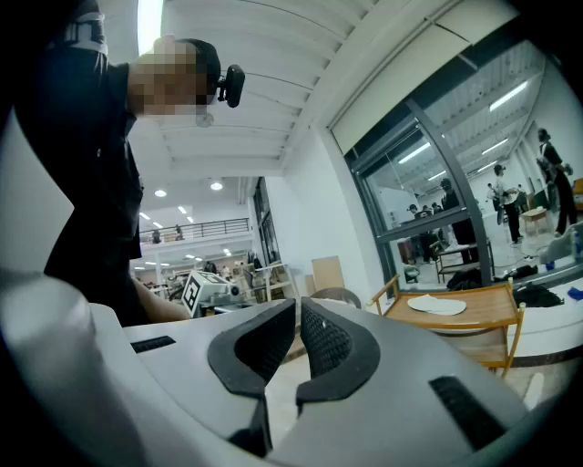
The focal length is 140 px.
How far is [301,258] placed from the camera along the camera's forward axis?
2.303 meters

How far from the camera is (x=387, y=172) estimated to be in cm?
125.4

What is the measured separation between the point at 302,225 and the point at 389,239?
4.126ft

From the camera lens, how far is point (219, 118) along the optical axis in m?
1.319

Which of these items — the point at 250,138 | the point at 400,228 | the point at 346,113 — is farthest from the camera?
the point at 250,138

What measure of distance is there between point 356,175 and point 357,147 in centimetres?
34.5

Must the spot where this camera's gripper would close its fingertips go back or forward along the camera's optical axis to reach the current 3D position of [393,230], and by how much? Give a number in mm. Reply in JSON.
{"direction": "forward", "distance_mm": 1046}

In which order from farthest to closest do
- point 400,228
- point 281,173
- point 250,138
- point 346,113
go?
point 281,173, point 250,138, point 346,113, point 400,228

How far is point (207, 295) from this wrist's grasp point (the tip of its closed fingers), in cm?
17.8

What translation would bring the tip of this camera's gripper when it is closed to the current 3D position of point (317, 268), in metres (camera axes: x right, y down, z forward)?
(0.285, 0.458, 1.798)

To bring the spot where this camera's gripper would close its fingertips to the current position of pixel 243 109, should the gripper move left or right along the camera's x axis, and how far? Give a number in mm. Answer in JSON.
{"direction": "left", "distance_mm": 676}

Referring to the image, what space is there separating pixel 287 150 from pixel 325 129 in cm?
75.4

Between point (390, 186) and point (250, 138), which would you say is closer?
point (390, 186)

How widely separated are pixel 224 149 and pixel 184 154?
67.6 cm

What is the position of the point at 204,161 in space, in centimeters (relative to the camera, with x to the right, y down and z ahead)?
(-156.0, -118.2, 188.9)

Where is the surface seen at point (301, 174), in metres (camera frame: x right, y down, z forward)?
(0.061, -0.863, 1.954)

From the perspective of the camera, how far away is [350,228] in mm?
1300

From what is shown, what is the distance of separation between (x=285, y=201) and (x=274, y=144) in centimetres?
104.3

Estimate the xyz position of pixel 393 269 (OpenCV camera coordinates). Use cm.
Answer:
(105.8, 41.1, 132.5)

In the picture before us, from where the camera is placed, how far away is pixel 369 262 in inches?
48.45

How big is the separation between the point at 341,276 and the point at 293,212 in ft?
4.456

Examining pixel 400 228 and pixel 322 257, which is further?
pixel 322 257

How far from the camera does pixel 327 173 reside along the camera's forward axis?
4.826 ft

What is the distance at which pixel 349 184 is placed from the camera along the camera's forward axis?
139.4 cm

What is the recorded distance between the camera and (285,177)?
8.105ft

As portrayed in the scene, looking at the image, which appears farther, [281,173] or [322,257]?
[281,173]

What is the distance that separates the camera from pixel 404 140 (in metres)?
0.887
